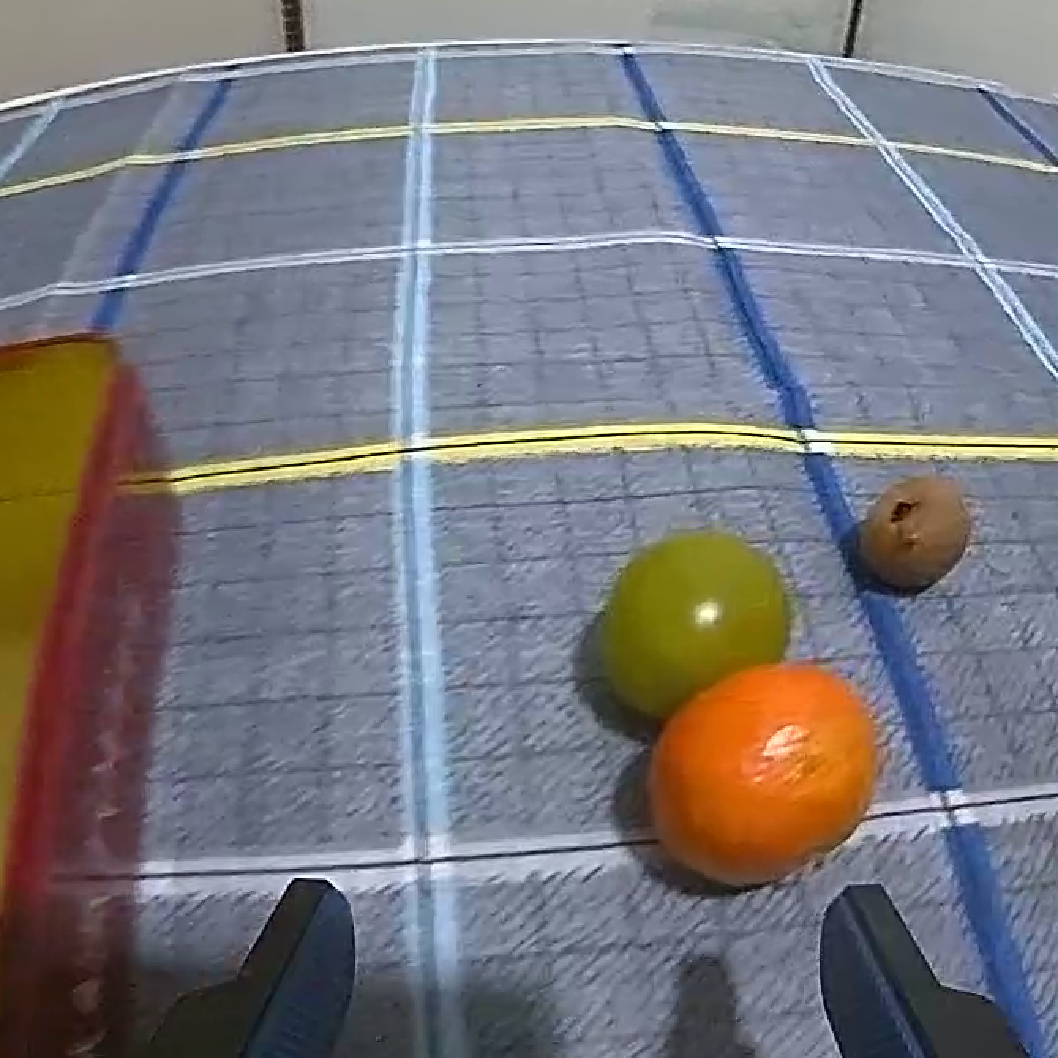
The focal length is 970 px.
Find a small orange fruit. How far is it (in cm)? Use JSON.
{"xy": [766, 771], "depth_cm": 14.8}
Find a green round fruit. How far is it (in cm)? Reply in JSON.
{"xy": [697, 607], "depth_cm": 17.1}
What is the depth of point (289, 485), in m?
0.23
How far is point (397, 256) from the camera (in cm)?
30.2
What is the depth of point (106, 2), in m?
0.71
